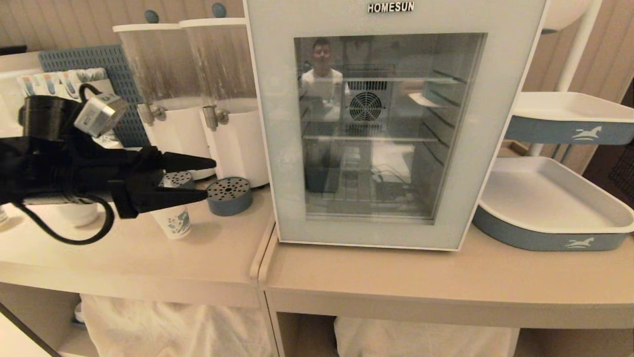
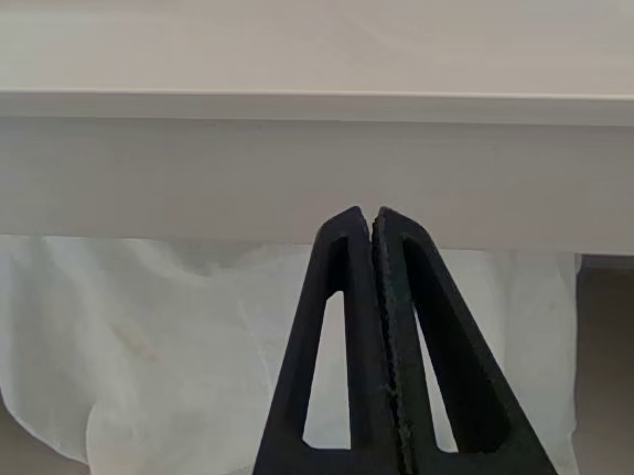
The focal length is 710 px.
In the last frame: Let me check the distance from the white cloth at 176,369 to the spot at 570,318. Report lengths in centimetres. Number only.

34.4

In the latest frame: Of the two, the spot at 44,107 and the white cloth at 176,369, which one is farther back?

white cloth at 176,369

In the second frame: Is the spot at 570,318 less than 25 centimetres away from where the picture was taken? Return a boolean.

False

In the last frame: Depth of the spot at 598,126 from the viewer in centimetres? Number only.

30.6

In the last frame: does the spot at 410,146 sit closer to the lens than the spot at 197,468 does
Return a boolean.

True

